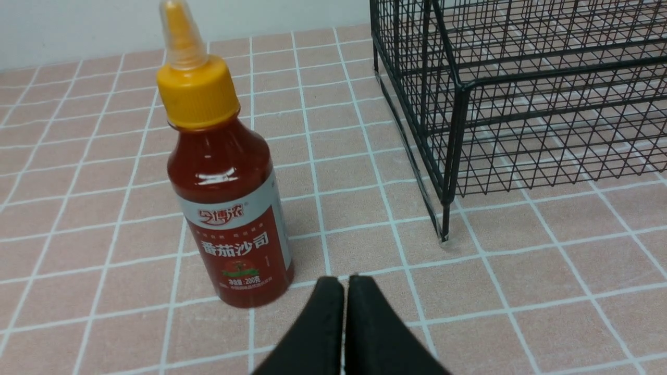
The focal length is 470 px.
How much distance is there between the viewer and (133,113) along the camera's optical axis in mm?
457

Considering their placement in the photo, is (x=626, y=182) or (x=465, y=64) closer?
(x=626, y=182)

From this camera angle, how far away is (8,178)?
0.39 m

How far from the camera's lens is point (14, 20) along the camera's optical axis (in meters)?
0.51

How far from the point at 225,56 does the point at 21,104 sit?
0.21 meters

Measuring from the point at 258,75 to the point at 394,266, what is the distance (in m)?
0.29

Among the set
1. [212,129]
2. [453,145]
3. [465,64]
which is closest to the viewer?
[212,129]

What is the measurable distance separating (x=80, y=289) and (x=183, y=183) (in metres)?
0.14

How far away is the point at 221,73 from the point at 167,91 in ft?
0.08

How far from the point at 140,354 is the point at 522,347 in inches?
8.18

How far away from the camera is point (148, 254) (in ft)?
1.05

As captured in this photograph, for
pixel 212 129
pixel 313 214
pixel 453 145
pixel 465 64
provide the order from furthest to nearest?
pixel 465 64 > pixel 313 214 > pixel 453 145 > pixel 212 129

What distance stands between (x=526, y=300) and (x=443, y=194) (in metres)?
0.08

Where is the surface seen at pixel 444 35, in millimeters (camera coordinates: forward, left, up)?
(235, -54, 79)

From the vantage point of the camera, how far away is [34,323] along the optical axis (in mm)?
284

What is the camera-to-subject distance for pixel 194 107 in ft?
0.64

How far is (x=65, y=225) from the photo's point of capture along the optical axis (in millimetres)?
347

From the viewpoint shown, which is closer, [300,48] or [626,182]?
[626,182]

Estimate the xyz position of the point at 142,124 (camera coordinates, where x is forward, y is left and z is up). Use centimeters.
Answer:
(44.1, 18.0, 6.4)

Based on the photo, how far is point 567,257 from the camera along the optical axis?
29.2 cm

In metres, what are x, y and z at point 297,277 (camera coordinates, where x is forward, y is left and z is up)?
(0.296, 0.024, -0.053)

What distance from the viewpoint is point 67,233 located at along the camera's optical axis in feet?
1.12
